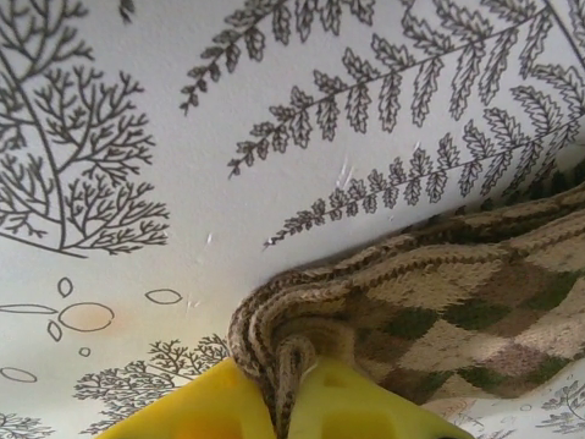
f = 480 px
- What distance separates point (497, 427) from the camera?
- 21.9cm
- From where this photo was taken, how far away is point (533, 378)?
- 12.0cm
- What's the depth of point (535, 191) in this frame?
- 9.0cm
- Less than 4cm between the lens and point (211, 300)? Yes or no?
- no
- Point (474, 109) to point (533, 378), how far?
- 8.1cm
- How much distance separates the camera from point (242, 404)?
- 7.4cm
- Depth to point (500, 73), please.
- 6.6cm
